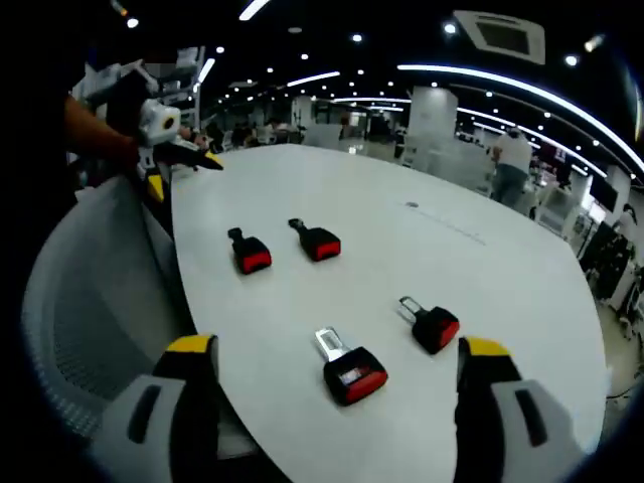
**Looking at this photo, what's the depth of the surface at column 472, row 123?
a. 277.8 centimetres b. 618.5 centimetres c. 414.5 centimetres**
c

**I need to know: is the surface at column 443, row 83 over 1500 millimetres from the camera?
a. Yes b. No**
a

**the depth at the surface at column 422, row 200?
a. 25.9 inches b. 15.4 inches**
a

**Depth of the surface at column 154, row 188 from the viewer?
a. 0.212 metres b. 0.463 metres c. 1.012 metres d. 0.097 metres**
a

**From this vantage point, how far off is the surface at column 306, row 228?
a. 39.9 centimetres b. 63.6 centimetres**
a

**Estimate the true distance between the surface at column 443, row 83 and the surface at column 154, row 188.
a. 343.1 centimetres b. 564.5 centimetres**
b

